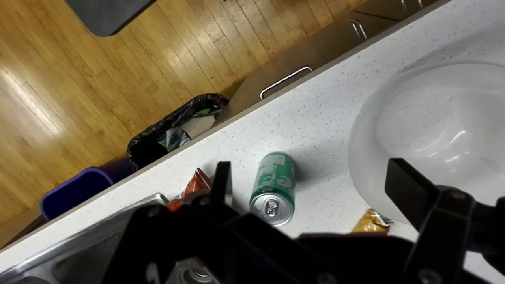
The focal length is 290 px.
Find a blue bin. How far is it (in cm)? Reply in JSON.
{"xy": [95, 178], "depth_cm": 130.0}
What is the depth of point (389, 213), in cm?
37.0
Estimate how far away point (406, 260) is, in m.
0.077
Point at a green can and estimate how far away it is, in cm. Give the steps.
Pixel: (272, 196)
Edge pixels: (253, 188), (294, 189)
Apparent size = √((294 − 253)² + (189 − 188)²) = 41 px
Real size ≈ 5.2 cm
Depth = focal length × real size ÷ apparent size = 290 × 5.2 ÷ 41 = 36.8 cm
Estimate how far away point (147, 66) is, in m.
1.227
